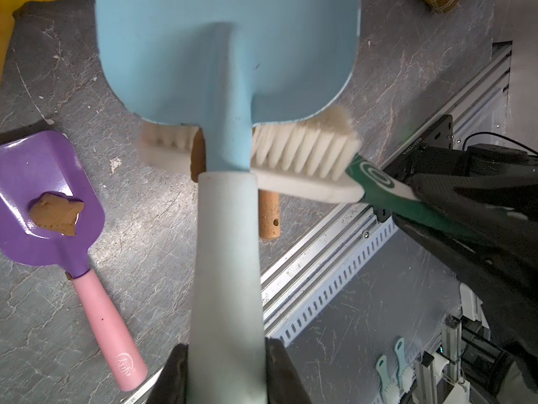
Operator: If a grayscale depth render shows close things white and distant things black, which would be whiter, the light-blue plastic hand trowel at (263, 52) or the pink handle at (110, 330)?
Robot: the light-blue plastic hand trowel
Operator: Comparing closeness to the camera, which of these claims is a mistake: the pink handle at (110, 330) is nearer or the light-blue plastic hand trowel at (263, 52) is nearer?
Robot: the pink handle is nearer
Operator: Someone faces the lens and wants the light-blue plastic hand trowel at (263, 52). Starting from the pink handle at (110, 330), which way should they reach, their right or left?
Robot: left
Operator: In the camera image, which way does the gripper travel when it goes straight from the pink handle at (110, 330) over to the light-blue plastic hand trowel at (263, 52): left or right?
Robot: right
